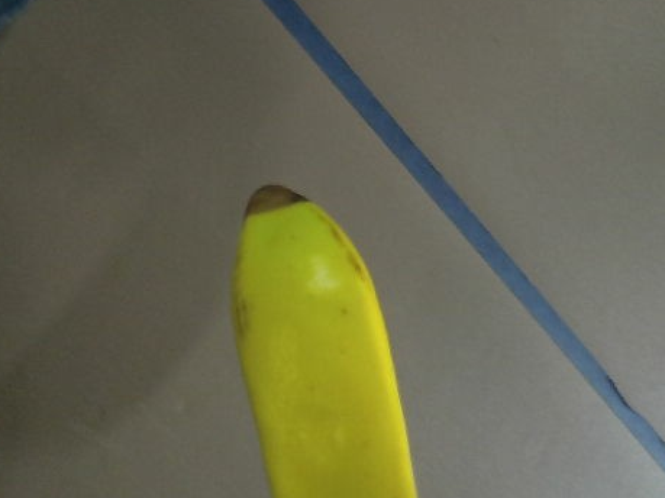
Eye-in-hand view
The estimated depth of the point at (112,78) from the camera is 24 centimeters.
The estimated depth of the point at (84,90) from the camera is 23 centimeters.
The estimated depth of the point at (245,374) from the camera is 15 centimeters.
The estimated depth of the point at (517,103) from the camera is 30 centimeters.
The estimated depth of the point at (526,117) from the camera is 30 centimeters.
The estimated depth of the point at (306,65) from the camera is 26 centimeters.
